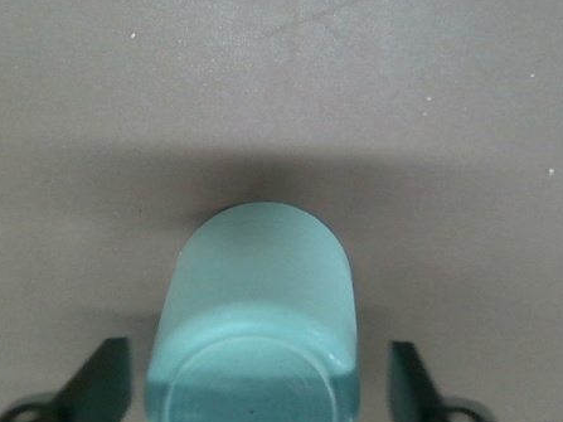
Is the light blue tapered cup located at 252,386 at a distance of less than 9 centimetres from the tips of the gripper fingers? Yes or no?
Yes.
